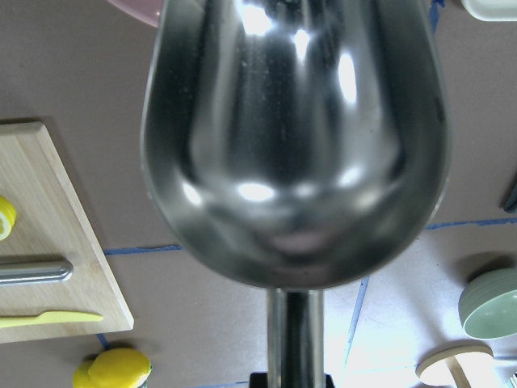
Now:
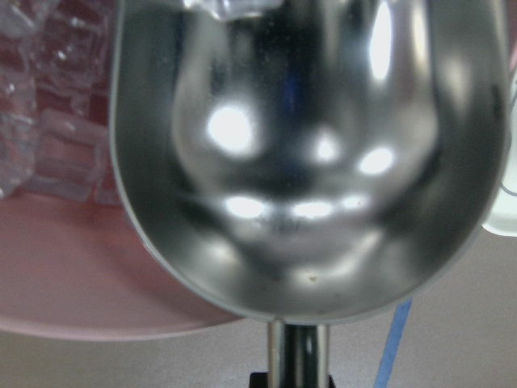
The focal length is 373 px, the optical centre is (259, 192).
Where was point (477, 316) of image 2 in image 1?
[472, 94]
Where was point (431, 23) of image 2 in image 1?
out of view
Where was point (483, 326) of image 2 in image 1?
[477, 103]
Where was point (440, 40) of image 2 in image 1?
out of view
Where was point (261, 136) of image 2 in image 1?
out of view
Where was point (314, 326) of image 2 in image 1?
on the gripper
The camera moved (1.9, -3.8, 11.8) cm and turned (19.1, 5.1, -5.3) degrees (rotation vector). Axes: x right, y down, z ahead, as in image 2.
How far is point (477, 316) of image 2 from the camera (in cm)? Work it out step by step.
Match in image 1: (472, 94)
Lens distortion: small
Corrected for the turn = (472, 94) rotated by (-19.1, -5.1, 5.3) degrees = (428, 239)
Shift in y = 239 - 316 = -77 px
Pixels from centre = 239 - 192 = 47 px
Depth = (focal length · move down - pixels from centre · move ahead) / shift = (373 · (-3.8) - 47 · 11.8) / (-77) = (-1417.4 - 554.6) / (-77) = -1972 / (-77) = 25.6 cm
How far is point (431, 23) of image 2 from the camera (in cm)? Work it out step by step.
Match in image 1: out of view, so can't triangulate
Estimated depth ≈ 9.9 cm
